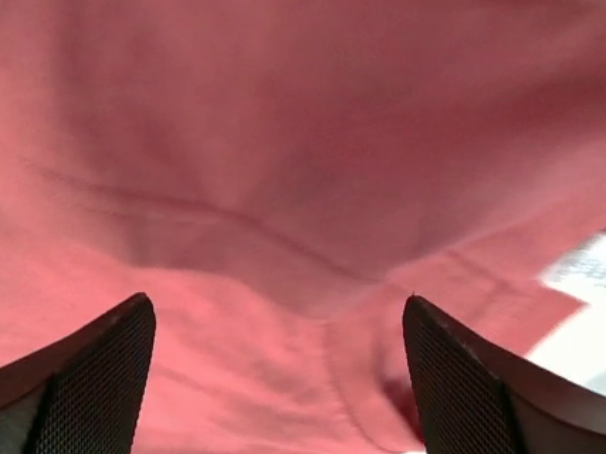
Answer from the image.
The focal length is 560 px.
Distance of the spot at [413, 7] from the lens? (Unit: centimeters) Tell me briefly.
Its depth is about 13 cm.
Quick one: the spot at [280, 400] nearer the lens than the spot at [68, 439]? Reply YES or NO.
NO
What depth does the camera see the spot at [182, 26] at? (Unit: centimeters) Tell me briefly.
Depth: 13 cm.
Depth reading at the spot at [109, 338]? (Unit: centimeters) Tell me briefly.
Roughly 11 cm.
